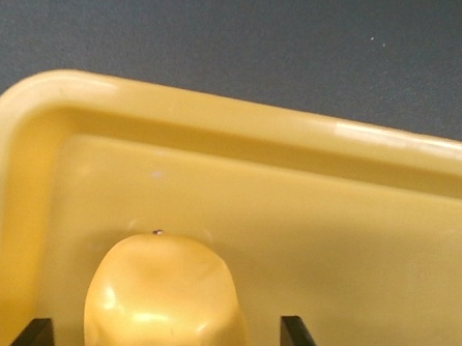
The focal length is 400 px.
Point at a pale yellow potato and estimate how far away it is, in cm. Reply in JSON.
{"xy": [167, 338], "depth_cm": 14.6}
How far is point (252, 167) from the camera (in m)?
0.19
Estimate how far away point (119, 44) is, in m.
0.19
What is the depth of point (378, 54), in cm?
19.8
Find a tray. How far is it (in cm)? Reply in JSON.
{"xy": [170, 107], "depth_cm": 17.1}
